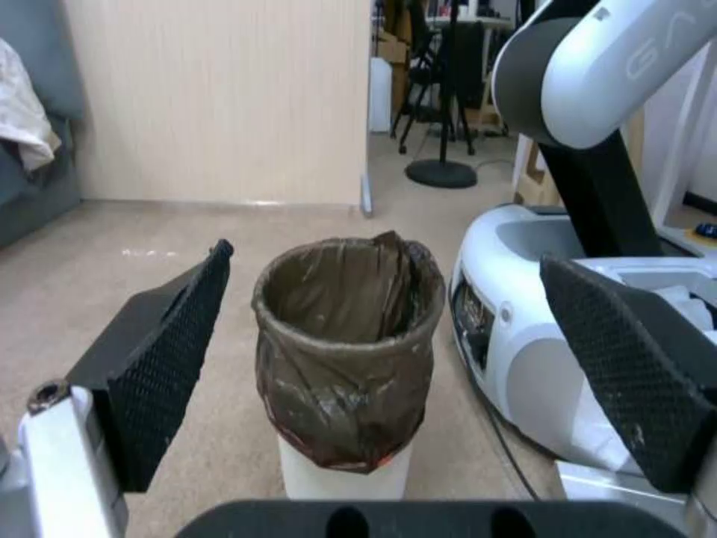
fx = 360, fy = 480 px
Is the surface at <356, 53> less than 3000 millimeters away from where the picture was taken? Yes.
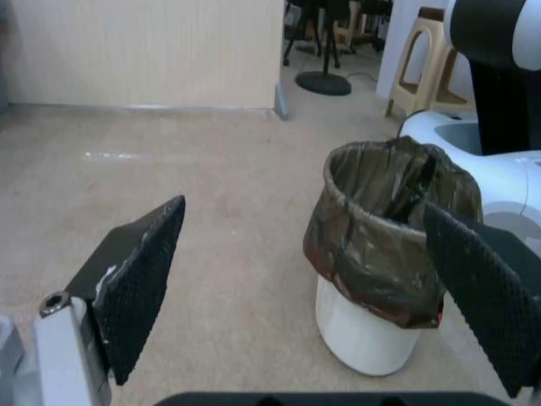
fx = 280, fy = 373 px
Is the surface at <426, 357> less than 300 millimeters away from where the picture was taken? No.
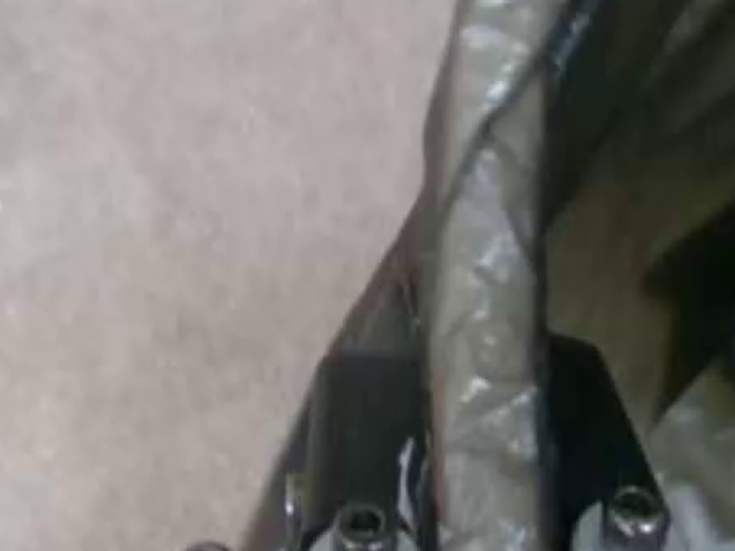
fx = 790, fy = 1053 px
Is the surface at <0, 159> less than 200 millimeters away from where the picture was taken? No.
